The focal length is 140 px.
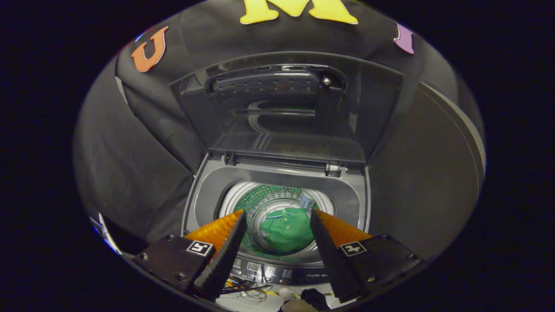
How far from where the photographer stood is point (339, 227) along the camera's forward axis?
10.5cm

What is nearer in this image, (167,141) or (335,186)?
(335,186)

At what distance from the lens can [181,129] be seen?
0.627 m

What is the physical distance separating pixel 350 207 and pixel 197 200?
28.1 cm

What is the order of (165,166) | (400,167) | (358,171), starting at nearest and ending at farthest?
(400,167) < (358,171) < (165,166)

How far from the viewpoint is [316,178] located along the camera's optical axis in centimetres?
23.7

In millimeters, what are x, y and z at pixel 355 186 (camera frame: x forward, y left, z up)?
(215, -130, -59)

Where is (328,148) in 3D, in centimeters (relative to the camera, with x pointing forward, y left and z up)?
(23.0, -8.1, 1.6)

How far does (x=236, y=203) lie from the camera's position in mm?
278

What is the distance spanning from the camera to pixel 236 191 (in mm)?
295

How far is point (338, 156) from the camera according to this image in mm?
233

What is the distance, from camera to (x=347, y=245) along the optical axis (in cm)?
6.8

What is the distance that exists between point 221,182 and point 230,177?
2.5 cm

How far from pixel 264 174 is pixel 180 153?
802 mm

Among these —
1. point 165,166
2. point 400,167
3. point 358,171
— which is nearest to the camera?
point 400,167

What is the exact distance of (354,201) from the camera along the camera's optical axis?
7.84 inches

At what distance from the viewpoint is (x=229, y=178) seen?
278 millimetres

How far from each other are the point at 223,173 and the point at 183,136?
0.632 m

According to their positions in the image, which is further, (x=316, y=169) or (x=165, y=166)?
(x=165, y=166)

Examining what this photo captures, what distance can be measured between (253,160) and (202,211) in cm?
16.0

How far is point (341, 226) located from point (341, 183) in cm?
12.8

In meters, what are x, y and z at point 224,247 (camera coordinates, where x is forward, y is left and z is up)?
(0.074, 0.041, -0.076)
